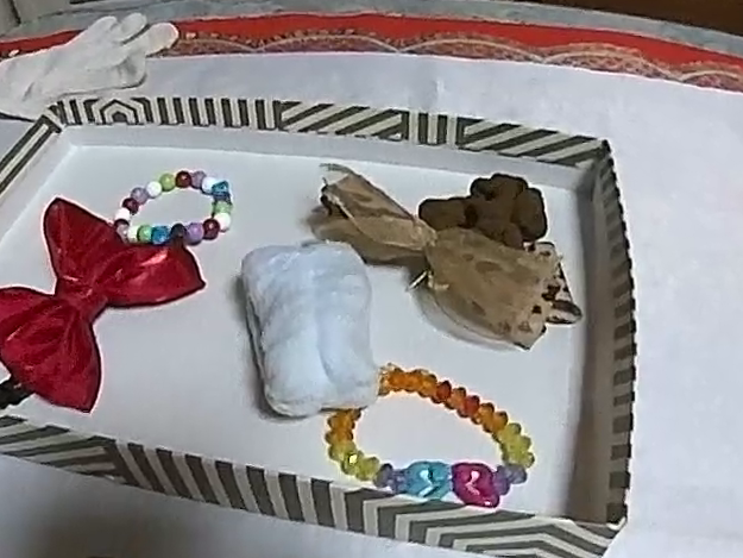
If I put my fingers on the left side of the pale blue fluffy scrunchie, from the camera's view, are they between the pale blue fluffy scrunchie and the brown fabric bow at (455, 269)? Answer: No.
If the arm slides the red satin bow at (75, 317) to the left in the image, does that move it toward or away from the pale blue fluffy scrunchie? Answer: Away from.
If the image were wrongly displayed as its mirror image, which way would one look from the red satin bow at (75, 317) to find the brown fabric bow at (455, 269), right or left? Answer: Left.
